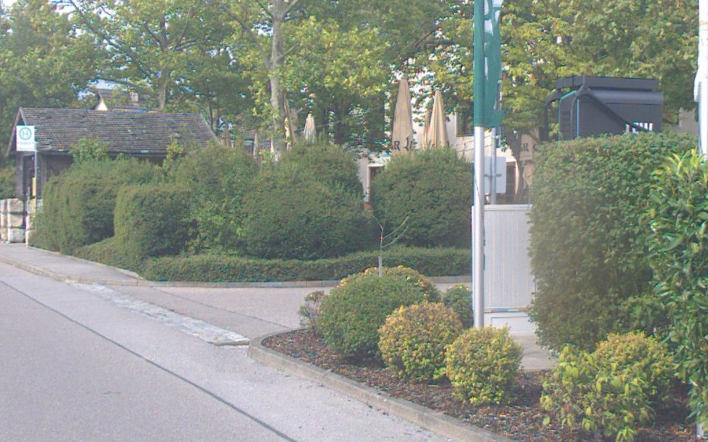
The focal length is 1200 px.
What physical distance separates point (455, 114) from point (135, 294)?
25.1m

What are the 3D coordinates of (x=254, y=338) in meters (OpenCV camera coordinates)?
(-1.13, 1.26, 13.67)

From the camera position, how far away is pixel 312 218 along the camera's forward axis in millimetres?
20866

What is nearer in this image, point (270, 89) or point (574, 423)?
point (574, 423)

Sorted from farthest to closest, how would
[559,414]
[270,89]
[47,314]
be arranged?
[270,89] → [47,314] → [559,414]

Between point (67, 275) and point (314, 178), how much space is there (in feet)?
17.3

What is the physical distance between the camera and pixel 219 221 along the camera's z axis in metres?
21.1

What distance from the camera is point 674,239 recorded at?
5898 mm

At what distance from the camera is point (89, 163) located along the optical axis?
2924 cm

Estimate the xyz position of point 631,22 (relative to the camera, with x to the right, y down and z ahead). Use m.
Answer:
(3.54, -2.41, 15.13)

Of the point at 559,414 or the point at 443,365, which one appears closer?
the point at 559,414

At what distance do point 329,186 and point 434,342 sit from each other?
1245 centimetres

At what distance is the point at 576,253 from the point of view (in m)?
8.96

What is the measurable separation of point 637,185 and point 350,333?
3.15 meters

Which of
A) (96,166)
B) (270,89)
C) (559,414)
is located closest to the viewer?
(559,414)

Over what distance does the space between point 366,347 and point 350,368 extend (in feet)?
0.85

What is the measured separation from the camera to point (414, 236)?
21847 millimetres

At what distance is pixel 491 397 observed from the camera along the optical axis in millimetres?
8188

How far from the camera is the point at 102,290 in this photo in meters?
21.1

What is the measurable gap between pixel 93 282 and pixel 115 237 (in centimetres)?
489

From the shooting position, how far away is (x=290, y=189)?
68.5ft

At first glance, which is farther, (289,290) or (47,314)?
(289,290)

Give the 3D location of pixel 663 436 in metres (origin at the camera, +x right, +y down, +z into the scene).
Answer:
(1.92, 1.27, 7.39)
